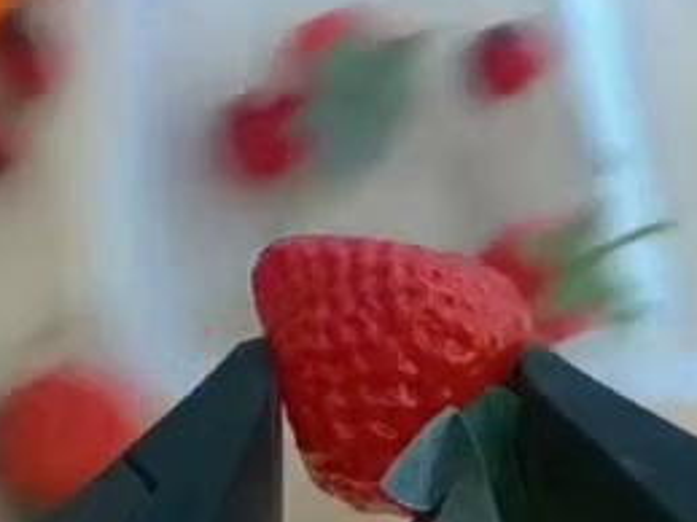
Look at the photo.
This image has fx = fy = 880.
**Question:** How wide does the red cherry at <504, 60> measure?
[a] 48 mm
[b] 23 mm
**Answer:** b

**Question:** Straight-line distance, the red cherry at <504, 60> to the red strawberry at <396, 326>?
[a] 169 mm
[b] 264 mm
[c] 108 mm
[d] 413 mm
**Answer:** a

**Question:** the red strawberry at <396, 326> vs the red cherry at <504, 60>, which is further away
[a] the red strawberry
[b] the red cherry
**Answer:** b

